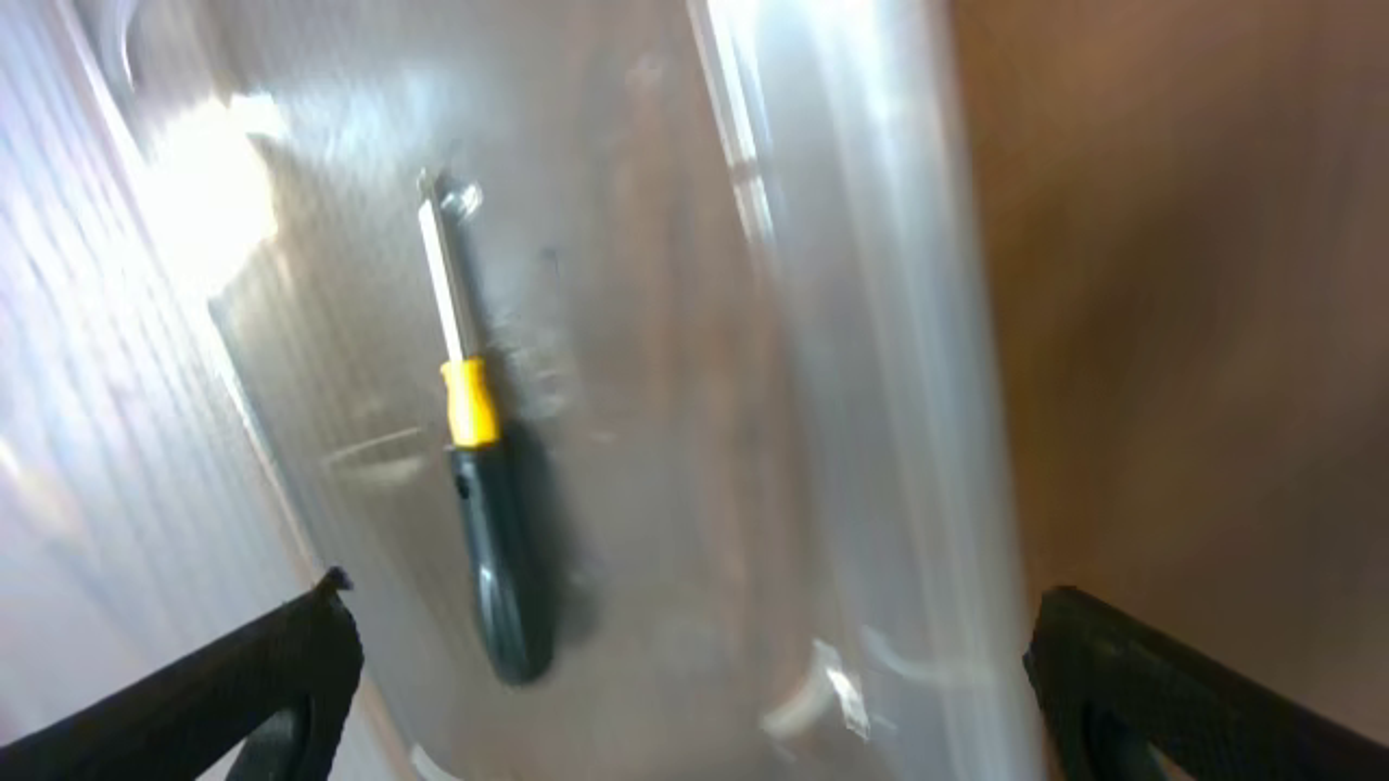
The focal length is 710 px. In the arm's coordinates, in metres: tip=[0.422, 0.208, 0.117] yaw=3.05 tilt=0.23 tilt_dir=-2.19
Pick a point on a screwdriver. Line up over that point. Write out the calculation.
Screwdriver: at (513, 608)
Spot straight below the gripper: (643, 406)
Offset right in the picture ≈ -0.042 m
Offset up in the picture ≈ -0.059 m
Picture right, in the arm's axes = (cos(yaw), sin(yaw)) = (cos(3.05), sin(3.05)) = (-0.996, 0.091)
Picture up, in the arm's axes = (-sin(yaw), cos(yaw)) = (-0.091, -0.996)
Move = offset right × picture right + offset up × picture up = -0.042 × (-0.996, 0.091) + (-0.059) × (-0.091, -0.996) = (0.047, 0.055) m
Target = tip + move = (0.422, 0.208) + (0.047, 0.055) = (0.469, 0.263) m
Distance to move = √(0.047² + 0.055²) = 0.072 m
Already lined up (within 0.02 m)? 0.072 ≥ 0.02, so no
